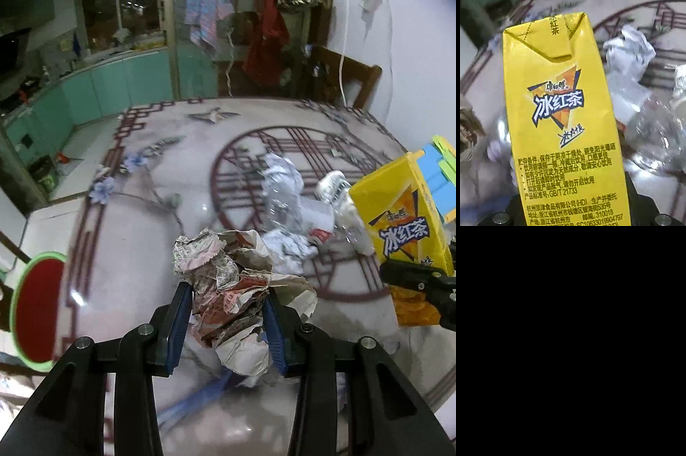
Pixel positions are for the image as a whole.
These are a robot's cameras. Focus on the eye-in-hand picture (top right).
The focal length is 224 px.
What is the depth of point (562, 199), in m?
0.079
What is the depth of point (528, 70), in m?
0.086
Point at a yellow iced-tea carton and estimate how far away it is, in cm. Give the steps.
Location: (568, 157)
Endpoints: (517, 183), (622, 164)
Size in pixels = √((622 - 517)² + (183 - 164)²) = 107 px
Real size ≈ 4.0 cm
Depth = focal length · real size / size in pixels = 224 · 4.0 / 107 = 8.4 cm
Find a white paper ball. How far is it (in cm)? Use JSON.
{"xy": [630, 52], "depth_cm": 26.1}
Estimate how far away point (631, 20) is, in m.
0.370
